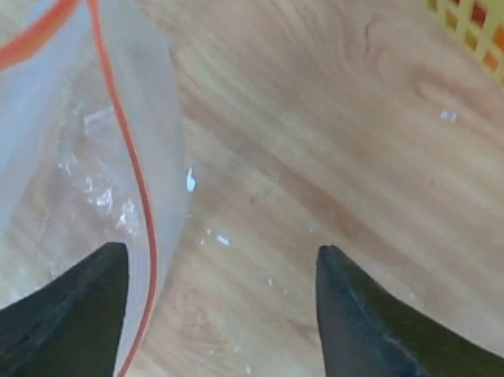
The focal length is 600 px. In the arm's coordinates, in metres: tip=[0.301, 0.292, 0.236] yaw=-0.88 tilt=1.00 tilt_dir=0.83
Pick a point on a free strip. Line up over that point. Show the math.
Free strip: at (133, 155)
Going straight down, the gripper lands at: (309, 257)
Gap right in the image ≈ -0.113 m
Gap up in the image ≈ 0.065 m
Image right, in the arm's axes = (cos(yaw), sin(yaw)) = (cos(-0.88), sin(-0.88)) = (0.637, -0.771)
Image up, in the arm's axes = (-sin(yaw), cos(yaw)) = (0.771, 0.637)
Move = gap right * image right + gap up * image up = -0.113 * (0.637, -0.771) + 0.065 * (0.771, 0.637) = (-0.022, 0.129) m
New position = tip + move = (0.301, 0.292) + (-0.022, 0.129) = (0.279, 0.421) m
Distance to move = sqrt((-0.022)^2 + 0.129^2) = 0.131 m
Lined up before moving (within 0.02 m)? 0.131 >= 0.02, so no
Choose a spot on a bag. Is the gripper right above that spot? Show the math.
Bag: at (19, 155)
Going straight down, the gripper lands at: (309, 257)
Gap right in the image ≈ -0.195 m
Gap up in the image ≈ 0.068 m
Image right, in the arm's axes = (cos(yaw), sin(yaw)) = (cos(-0.88), sin(-0.88)) = (0.637, -0.771)
Image up, in the arm's axes = (-sin(yaw), cos(yaw)) = (0.771, 0.637)
Move = gap right * image right + gap up * image up = -0.195 * (0.637, -0.771) + 0.068 * (0.771, 0.637) = (-0.072, 0.194) m
New position = tip + move = (0.301, 0.292) + (-0.072, 0.194) = (0.229, 0.486) m
Distance to move = sqrt((-0.072)^2 + 0.194^2) = 0.207 m
Lined up (within 0.02 m)? 0.207 >= 0.02, so no
